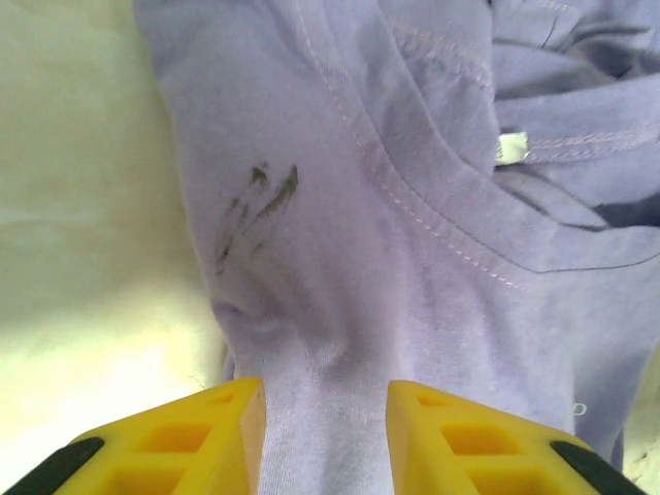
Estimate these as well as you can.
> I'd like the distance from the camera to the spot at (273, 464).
115 millimetres.
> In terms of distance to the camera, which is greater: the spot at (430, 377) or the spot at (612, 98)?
The spot at (612, 98).
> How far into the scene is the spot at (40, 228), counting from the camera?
109 millimetres.
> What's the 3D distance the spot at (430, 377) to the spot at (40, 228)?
125 millimetres.
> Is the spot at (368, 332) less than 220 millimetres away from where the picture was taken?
Yes.
